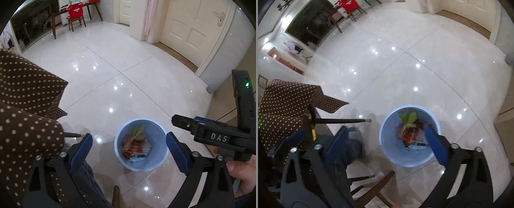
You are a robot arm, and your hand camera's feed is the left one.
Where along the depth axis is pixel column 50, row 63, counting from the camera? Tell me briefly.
Close to 105.3 cm.
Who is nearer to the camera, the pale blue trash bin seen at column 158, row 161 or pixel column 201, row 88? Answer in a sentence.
The pale blue trash bin seen at column 158, row 161 is nearer.
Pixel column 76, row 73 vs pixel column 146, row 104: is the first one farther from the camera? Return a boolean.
True
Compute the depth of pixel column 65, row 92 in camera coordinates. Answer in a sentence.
Pixel column 65, row 92 sits about 81.6 cm away.
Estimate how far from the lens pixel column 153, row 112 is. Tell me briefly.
Estimated at 77.0 cm.
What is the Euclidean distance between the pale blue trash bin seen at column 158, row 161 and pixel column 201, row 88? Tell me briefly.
Estimated: 105.8 cm.
